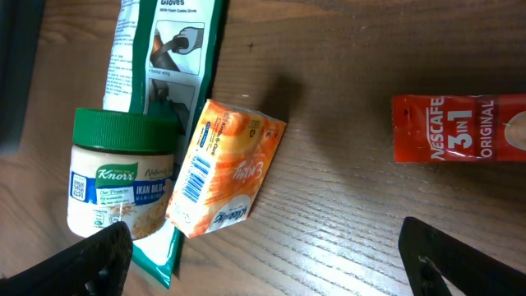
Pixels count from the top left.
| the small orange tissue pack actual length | 7.5 cm |
